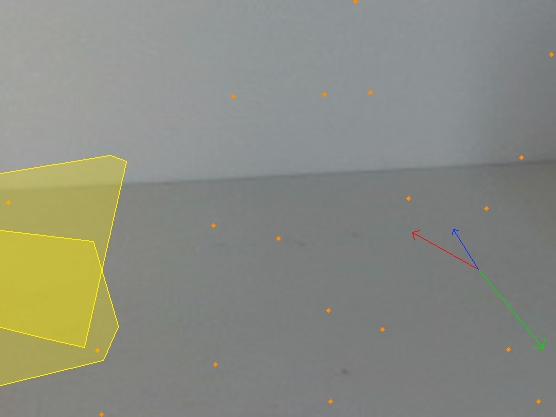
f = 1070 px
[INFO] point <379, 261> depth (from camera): 54 centimetres
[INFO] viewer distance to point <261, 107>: 63 centimetres
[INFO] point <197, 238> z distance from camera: 58 centimetres
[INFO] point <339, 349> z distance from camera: 47 centimetres
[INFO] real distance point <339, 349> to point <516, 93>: 23 centimetres
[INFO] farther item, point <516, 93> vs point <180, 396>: point <516, 93>
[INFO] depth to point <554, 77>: 61 centimetres
